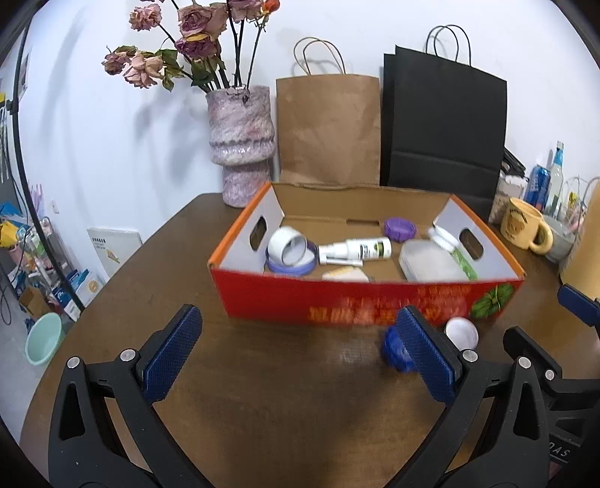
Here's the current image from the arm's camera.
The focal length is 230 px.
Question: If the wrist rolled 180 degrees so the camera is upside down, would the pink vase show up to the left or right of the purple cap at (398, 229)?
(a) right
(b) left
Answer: a

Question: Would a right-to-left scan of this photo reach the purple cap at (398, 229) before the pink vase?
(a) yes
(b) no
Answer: a

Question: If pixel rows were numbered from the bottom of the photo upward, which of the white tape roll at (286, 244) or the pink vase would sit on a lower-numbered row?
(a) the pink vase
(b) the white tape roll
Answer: b

